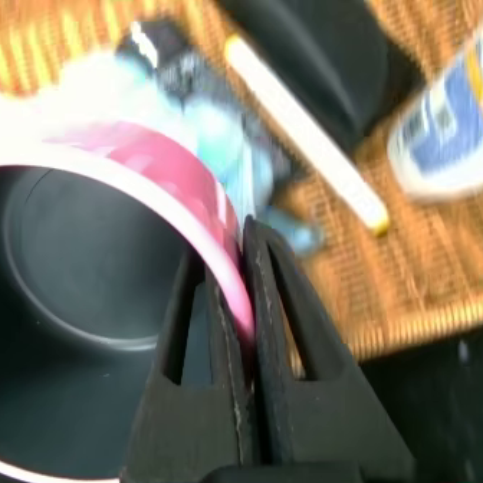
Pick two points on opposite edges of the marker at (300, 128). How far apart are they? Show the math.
True size: about 16.0 cm
Opposite edges: (226, 43), (387, 227)
Size in pixels = sqrt((387 - 226)^2 + (227 - 43)^2) = 244 px
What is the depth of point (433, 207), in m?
0.28
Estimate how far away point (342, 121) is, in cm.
26.9
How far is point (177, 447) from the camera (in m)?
0.05
